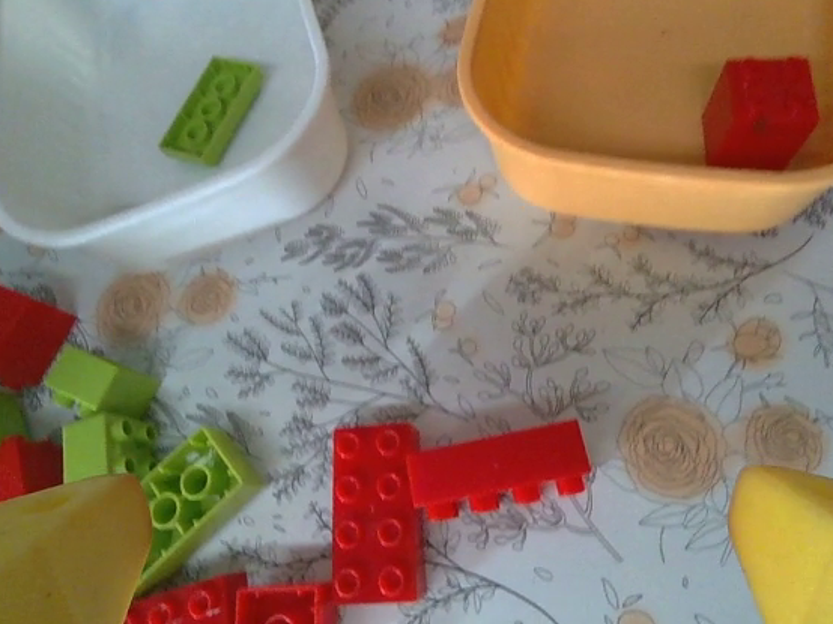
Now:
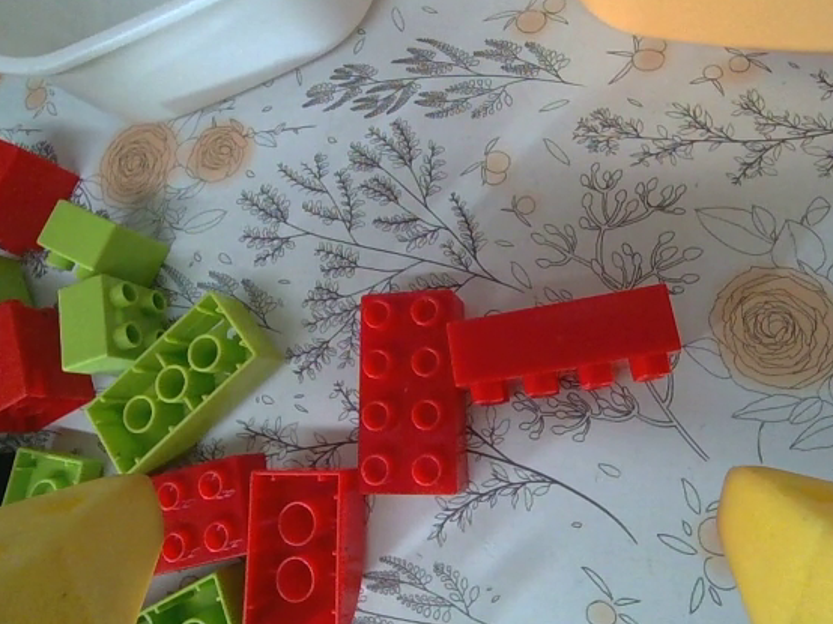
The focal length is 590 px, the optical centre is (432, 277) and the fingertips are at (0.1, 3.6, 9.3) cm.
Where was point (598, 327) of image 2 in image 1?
[527, 455]
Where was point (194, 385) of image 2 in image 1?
[185, 511]
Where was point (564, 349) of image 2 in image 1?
[502, 474]
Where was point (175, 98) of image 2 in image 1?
[173, 254]
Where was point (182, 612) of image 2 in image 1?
out of view
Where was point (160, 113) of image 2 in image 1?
[156, 265]
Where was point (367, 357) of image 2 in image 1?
[340, 483]
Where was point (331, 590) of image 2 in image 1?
out of view
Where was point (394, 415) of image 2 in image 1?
[363, 533]
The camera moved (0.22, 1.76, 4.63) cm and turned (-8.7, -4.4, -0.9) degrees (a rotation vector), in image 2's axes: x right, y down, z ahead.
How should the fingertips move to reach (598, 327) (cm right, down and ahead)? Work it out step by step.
Match in image 1: (527, 455)
Lens distortion: small
Corrected for the turn = (527, 455) rotated by (8.7, 4.4, 0.9) degrees = (568, 364)
Shift in y = 364 − 327 = 37 px
Pixels from centre = 364 − 277 = 87 px
Depth = (focal length × move down − pixels from centre × move ahead) / shift = (590 × 1.76 − 87 × 4.63) / 37 = (1038.4 − 402.81) / 37 = 635.59 / 37 = 17.2 cm
Right of the camera = (x − centre x) × depth / focal length = (598 − 432) × 17.2 / 590 = 4.8 cm
Down from the camera = (y − centre y) × depth / focal length = (327 − 277) × 17.2 / 590 = 1.5 cm
From the fingertips = (right, down, depth) − fingertips = (4.8, 1.5, 17.2) − (0.1, 3.6, 9.3) = (4.7, -2.1, 7.9) cm
Would closing now pinch that exact spot? no
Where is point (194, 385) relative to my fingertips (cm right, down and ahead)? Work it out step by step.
Match in image 1: (185, 511)
Lens distortion: small
Corrected for the turn = (185, 511) rotated by (8.7, 4.4, 0.9) degrees = (244, 404)
Shift in x = 244 − 194 = 50 px
Pixels from centre = 244 − 432 = -188 px
Depth = (focal length × move right − pixels from centre × move ahead) / shift = (590 × 0.22 − (-188) × 4.63) / 50 = (129.8 − (-870.44)) / 50 = 1000.24 / 50 = 20.0 cm
Right of the camera = (x − centre x) × depth / focal length = (194 − 432) × 20.0 / 590 = -8.1 cm
Down from the camera = (y − centre y) × depth / focal length = (385 − 277) × 20.0 / 590 = 3.7 cm
From the fingertips = (right, down, depth) − fingertips = (-8.1, 3.7, 20.0) − (0.1, 3.6, 9.3) = (-8.2, 0.1, 10.7) cm
Would closing now pinch that exact spot? no
